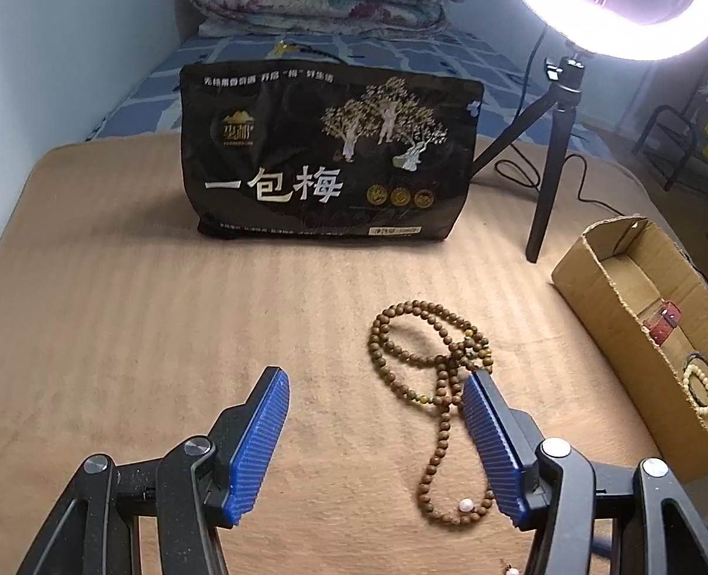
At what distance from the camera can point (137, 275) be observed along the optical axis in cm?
27.1

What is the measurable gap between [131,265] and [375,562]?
0.29 metres

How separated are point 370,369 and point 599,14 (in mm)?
346

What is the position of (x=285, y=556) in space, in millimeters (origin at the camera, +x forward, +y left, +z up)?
(166, 42, -156)

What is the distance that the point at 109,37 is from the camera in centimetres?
42.2

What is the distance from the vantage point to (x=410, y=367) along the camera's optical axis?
253 mm

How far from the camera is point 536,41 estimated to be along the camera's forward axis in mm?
1246

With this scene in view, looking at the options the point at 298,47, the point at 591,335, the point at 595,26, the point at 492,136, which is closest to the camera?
the point at 595,26

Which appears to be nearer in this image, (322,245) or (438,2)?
(322,245)

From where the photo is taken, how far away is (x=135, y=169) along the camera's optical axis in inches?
14.03

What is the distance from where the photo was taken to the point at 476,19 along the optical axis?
1.18 meters

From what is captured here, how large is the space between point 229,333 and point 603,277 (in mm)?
298

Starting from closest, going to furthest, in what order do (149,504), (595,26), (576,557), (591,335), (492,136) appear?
(576,557)
(149,504)
(595,26)
(591,335)
(492,136)

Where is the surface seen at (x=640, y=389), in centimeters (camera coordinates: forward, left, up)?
(23.0, -24.3, -8.9)

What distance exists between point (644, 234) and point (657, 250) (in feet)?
0.09

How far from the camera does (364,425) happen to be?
224 millimetres

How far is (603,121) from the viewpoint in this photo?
62.39 inches

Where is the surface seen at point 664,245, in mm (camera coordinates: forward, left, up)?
(309, -363, 49)

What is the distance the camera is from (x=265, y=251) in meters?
0.30

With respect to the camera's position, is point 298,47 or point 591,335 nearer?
point 591,335

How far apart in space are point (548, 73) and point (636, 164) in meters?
1.78

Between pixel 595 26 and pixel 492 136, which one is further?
pixel 492 136

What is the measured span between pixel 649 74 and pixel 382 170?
223.2cm
